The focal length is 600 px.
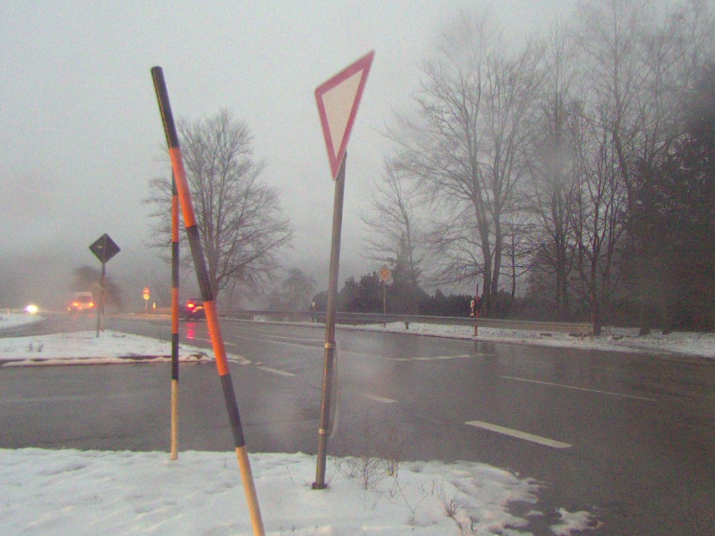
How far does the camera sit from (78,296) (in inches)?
2811

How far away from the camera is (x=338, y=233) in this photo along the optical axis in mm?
4020

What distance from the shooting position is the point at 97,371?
10083 mm

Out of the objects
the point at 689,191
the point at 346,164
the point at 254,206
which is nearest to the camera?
the point at 346,164

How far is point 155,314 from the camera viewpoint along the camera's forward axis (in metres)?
62.9

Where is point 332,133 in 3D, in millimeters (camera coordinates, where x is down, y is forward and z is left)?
(-864, 4071, 167)

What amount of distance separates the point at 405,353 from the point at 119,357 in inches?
265

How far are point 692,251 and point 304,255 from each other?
23.2m

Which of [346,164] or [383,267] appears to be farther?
[383,267]

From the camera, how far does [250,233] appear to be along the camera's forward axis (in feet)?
152

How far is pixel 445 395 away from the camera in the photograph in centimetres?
875

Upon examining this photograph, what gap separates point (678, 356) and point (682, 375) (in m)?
4.41

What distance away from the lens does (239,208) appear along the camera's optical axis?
4723cm

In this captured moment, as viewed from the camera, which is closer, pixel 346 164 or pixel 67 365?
pixel 346 164

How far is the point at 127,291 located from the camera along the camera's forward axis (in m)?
62.1

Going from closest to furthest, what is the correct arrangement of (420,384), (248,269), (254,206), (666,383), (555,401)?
1. (555,401)
2. (420,384)
3. (666,383)
4. (254,206)
5. (248,269)

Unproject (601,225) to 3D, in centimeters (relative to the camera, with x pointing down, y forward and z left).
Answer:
(-160, 2420, -969)

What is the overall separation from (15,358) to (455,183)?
84.9 ft

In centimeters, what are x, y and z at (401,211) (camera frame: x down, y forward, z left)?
(-297, 3350, -243)

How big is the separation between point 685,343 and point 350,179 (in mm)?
18921

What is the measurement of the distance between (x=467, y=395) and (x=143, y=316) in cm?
5873

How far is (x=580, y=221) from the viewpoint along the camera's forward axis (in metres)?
22.4

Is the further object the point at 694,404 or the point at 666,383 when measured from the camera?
the point at 666,383
